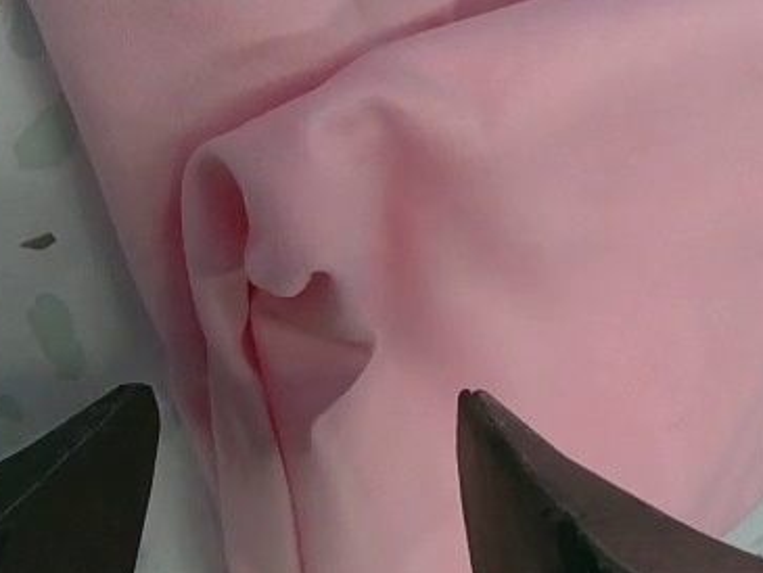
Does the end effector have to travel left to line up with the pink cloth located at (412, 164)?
No
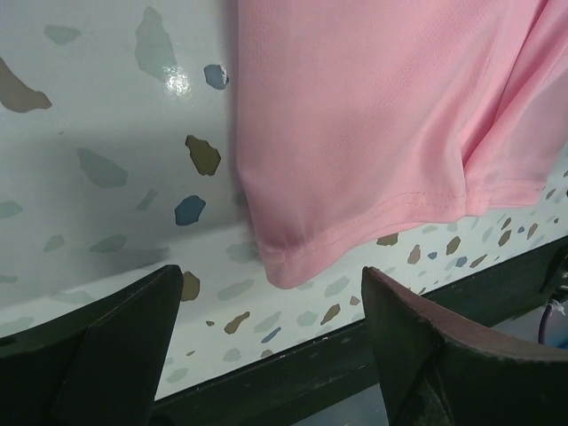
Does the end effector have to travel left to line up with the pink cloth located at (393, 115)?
No
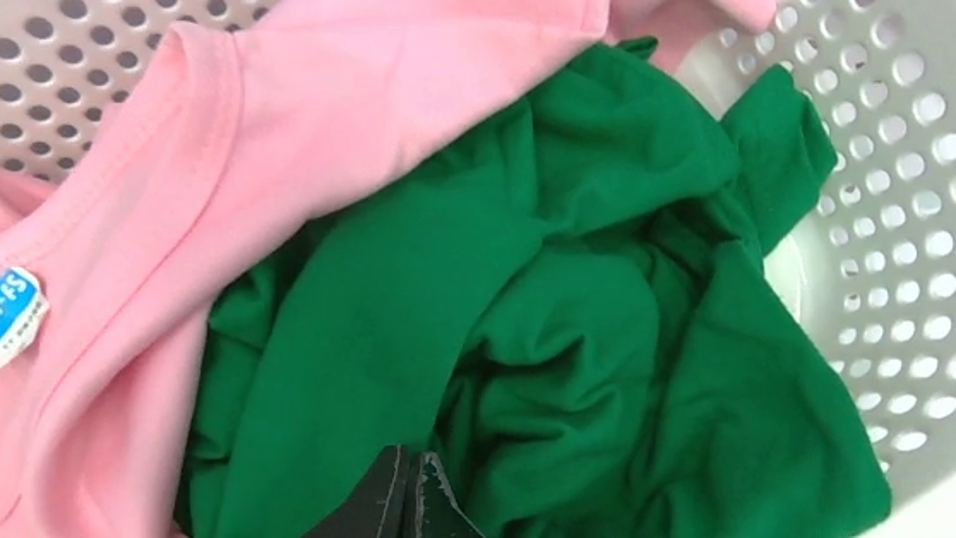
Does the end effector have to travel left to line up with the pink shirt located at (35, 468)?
Yes
